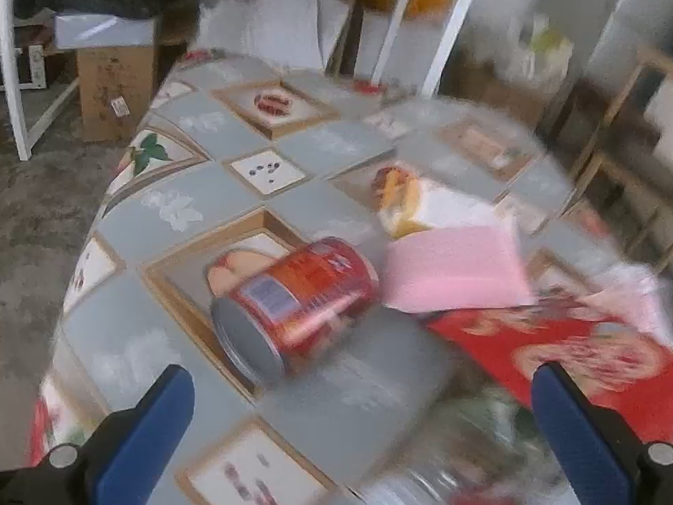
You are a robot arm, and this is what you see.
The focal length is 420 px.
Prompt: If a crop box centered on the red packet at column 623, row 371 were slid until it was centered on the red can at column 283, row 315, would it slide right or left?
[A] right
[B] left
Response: B

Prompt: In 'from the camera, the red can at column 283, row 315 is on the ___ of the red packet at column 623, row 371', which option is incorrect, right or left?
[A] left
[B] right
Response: B

